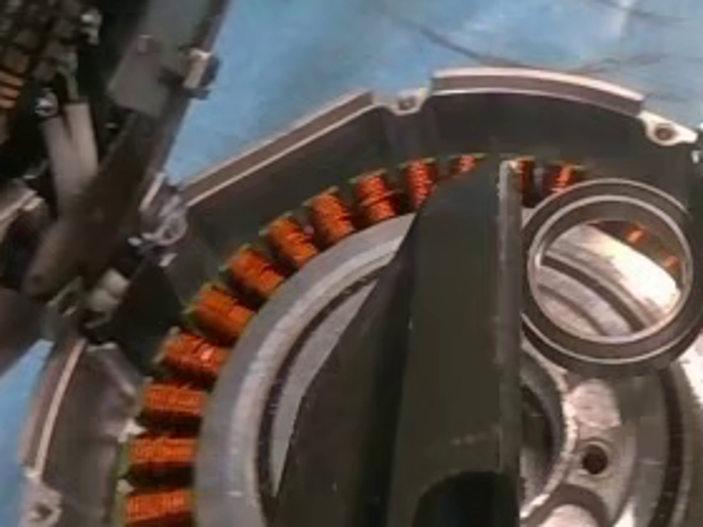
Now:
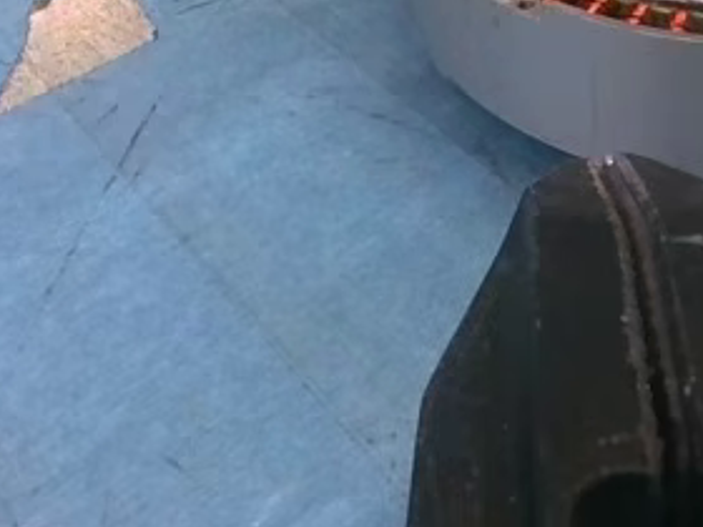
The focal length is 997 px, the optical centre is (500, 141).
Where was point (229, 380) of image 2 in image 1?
out of view
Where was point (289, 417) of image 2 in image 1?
out of view
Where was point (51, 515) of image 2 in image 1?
out of view
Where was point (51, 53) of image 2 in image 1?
out of view
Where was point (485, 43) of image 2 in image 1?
out of view
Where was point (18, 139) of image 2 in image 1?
out of view
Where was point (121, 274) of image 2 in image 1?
out of view
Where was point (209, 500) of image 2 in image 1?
out of view
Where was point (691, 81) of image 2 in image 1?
out of view
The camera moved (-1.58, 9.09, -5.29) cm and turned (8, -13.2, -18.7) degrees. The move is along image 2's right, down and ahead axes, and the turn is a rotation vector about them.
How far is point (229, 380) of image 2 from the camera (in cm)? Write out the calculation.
Match in image 1: out of view, so can't triangulate
Depth ≈ 12.1 cm
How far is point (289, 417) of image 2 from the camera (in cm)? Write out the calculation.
Match in image 1: out of view, so can't triangulate
Depth ≈ 11.7 cm
